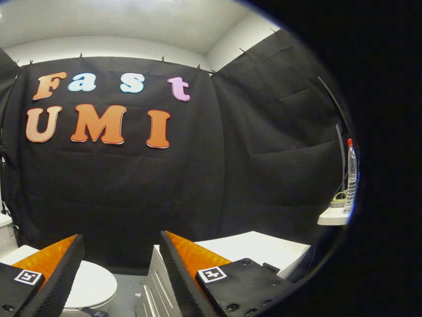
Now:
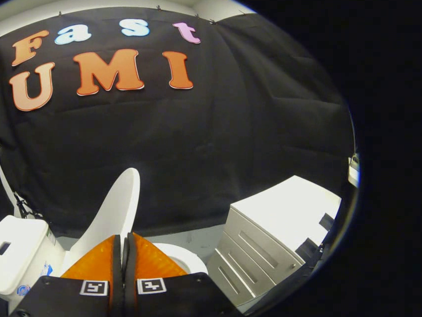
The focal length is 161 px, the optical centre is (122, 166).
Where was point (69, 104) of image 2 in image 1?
[63, 145]
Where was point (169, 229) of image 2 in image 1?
[122, 270]
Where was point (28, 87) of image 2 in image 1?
[38, 122]
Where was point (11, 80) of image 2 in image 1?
[28, 112]
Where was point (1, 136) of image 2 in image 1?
[8, 154]
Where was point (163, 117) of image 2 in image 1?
[134, 170]
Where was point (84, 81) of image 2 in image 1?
[78, 129]
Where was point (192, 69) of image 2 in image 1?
[172, 129]
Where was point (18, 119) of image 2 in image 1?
[25, 145]
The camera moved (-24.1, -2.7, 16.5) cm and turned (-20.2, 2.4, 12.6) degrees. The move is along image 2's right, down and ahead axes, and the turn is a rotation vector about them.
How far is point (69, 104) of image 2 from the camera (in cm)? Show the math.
Match in image 1: (63, 145)
Lens distortion: too large to triangulate
Depth by eye ≈ 82.5 cm
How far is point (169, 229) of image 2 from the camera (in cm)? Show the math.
Match in image 1: (122, 270)
Lens distortion: too large to triangulate
Depth by eye ≈ 122.0 cm
